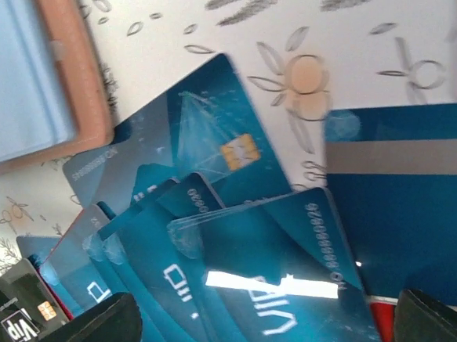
**False or true: from the camera, it is false that the black VIP card at x=16, y=317 is right of the teal cards at x=283, y=266?**
true

**Leave the rightmost of the two items and take the other. Which one gets taken, the teal cards at x=283, y=266 or the black VIP card at x=16, y=317?**
the black VIP card

